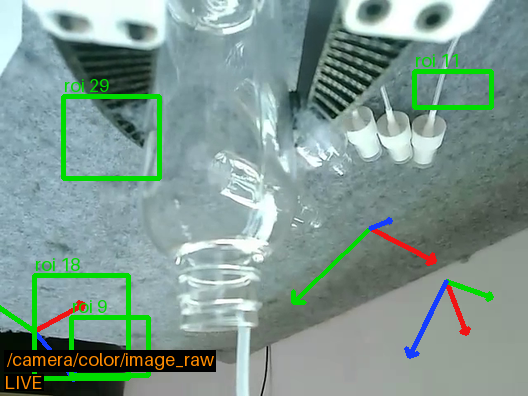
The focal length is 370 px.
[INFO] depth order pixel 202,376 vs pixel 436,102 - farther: Pixel 202,376
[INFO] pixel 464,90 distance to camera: 0.260 meters
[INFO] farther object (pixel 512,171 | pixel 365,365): Pixel 365,365
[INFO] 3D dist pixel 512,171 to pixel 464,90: 0.125 meters
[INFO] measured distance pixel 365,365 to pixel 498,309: 0.193 meters
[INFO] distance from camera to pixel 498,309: 0.418 meters
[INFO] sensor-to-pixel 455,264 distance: 0.470 meters
